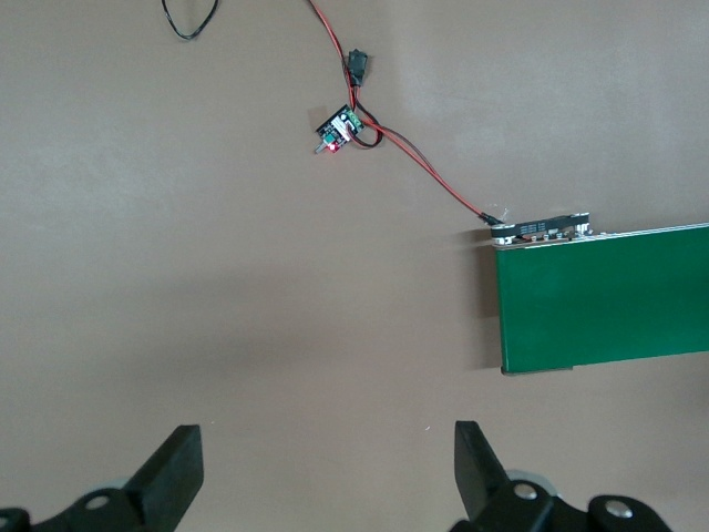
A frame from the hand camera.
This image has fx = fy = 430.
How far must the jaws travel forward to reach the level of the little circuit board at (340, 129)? 36.8 centimetres
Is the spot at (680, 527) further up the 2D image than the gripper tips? no
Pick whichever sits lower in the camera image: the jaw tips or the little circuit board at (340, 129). the jaw tips
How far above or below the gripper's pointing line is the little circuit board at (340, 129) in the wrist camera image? 20.0 centimetres up
